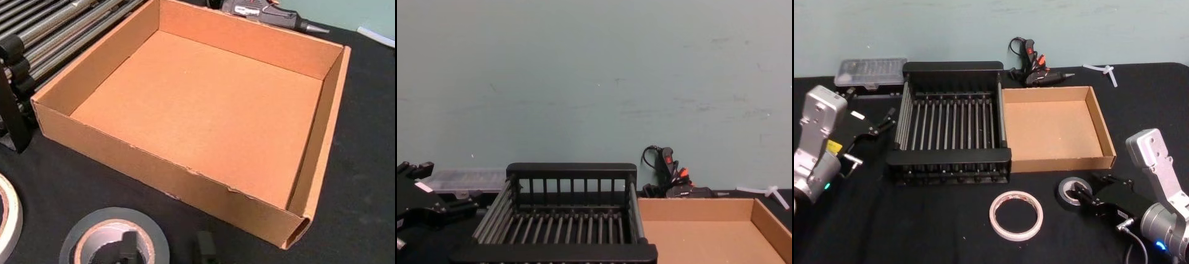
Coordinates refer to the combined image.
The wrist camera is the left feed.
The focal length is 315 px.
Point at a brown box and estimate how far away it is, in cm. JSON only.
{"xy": [102, 140], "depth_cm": 21.5}
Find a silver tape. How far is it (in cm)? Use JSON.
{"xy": [78, 252], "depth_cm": 18.4}
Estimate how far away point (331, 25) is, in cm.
38.6
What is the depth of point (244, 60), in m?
0.332
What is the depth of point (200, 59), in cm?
33.0
